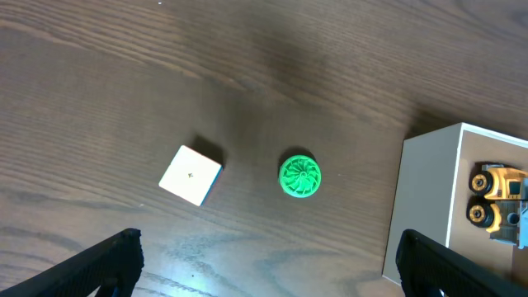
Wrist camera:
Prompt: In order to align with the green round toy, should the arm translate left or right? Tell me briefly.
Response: Right, no doubt.

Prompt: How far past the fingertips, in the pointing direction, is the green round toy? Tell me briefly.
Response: Roughly 21 cm ahead of the tips.

